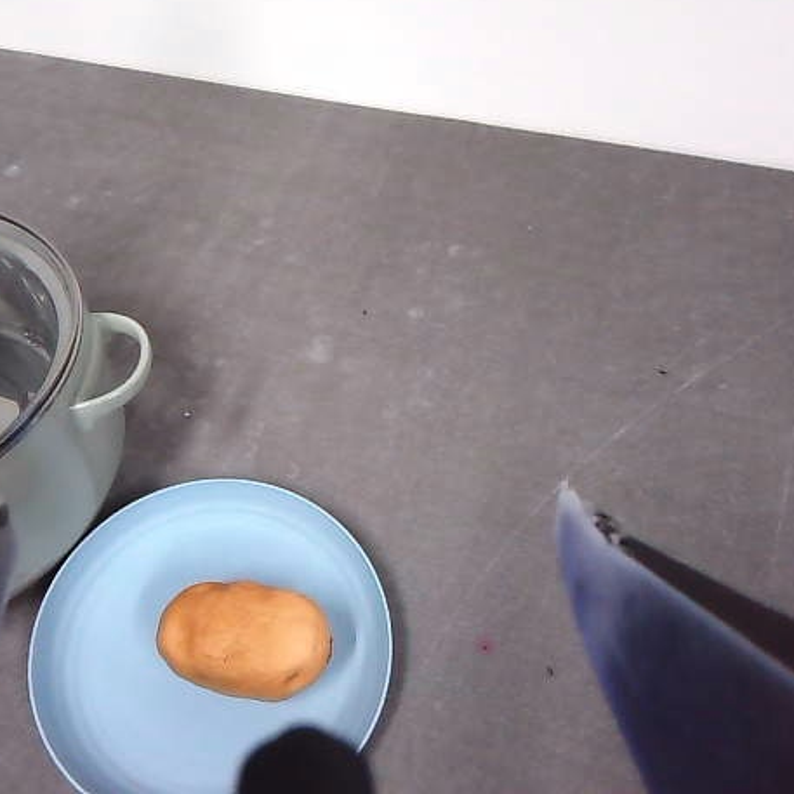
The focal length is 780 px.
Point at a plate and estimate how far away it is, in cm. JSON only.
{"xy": [124, 621], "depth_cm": 46.3}
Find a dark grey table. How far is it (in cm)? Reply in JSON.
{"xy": [452, 308], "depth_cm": 62.4}
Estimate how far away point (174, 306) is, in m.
0.632
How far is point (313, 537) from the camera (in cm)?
48.6
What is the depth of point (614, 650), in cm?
11.2
